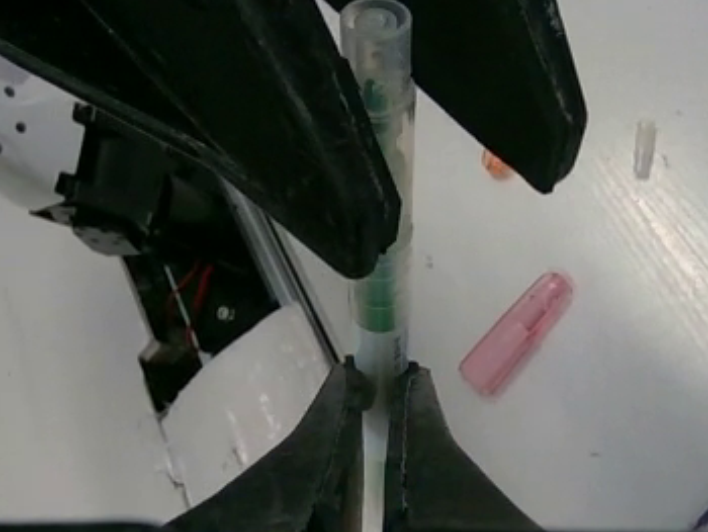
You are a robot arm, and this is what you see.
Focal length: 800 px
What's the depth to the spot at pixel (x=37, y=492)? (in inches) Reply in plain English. The estimated depth of the spot at pixel (x=37, y=492) from the camera is 25.9 in.
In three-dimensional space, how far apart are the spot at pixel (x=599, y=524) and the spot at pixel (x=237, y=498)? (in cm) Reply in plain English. The real-world distance between the spot at pixel (x=599, y=524) and the spot at pixel (x=237, y=498) is approximately 38.5 cm.
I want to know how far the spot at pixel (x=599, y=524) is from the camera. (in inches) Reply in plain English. The depth of the spot at pixel (x=599, y=524) is 16.6 in.
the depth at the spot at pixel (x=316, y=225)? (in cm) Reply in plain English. In camera coordinates, the spot at pixel (x=316, y=225) has a depth of 9.5 cm.
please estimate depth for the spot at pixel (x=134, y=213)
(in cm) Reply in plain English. In this image, the depth of the spot at pixel (x=134, y=213) is roughly 52.4 cm.
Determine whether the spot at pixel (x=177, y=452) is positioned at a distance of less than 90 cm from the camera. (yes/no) yes
